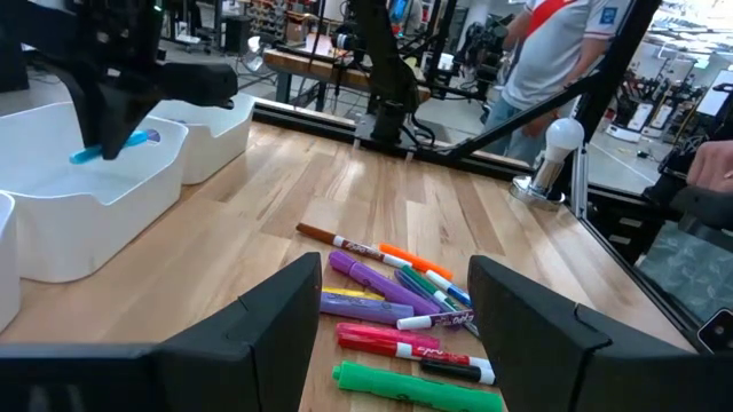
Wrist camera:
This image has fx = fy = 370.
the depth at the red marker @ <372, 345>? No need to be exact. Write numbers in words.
twenty-nine centimetres
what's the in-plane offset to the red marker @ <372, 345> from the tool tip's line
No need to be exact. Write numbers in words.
left one centimetre, down fourteen centimetres
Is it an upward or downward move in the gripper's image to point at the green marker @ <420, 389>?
down
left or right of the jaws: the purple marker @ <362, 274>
left
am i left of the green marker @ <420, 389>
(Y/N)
Y
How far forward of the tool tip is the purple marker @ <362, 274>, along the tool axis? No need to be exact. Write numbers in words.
twenty-two centimetres
